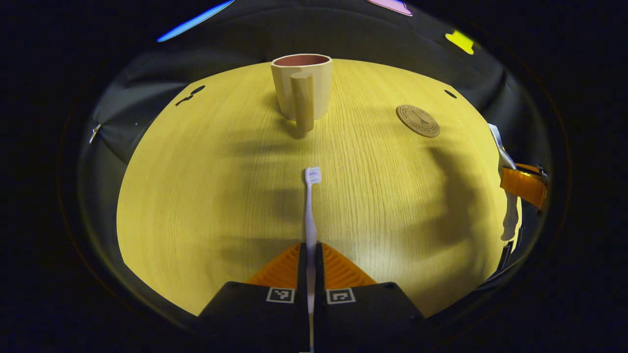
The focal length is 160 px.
(1) Which object has the greater depth, the white toothbrush at (311, 232) or the round cork coaster at (418, 121)? Use a full sentence.
Solution: Of the white toothbrush at (311, 232) and the round cork coaster at (418, 121), the more remote from the camera is the round cork coaster.
(2) Is the point at (206, 82) less than 20 cm out from the lens? Answer yes or no.
Solution: no
(3) the depth at the point at (347, 246)? (in centimeters) No need to be exact. Use a full sentence.
Solution: Looking through the camera, the point at (347, 246) is about 14 cm away.
(4) Report the point-to-point distance between the beige cup at (301, 86) and the white toothbrush at (311, 232). (in centimeters) No need to be exact. Use a full sentence.
Solution: The white toothbrush at (311, 232) lies at a distance from the beige cup at (301, 86) of about 16 cm.
(5) What's the depth of the beige cup at (301, 86) in this frame? (in centimeters) No need to be exact. Use a full sentence.
Solution: The distance from the camera to the beige cup at (301, 86) is 12 cm.
(6) Depth check: is the point at (321, 240) in front of the point at (323, 189) from the camera's point of view? Answer yes or no.
Solution: yes
(7) what is distance of the round wooden table at (196, 196) to the camera
(in centimeters) No need to be exact. Use a full sentence.
Solution: Judging by eye, the round wooden table at (196, 196) is 16 cm from the camera.
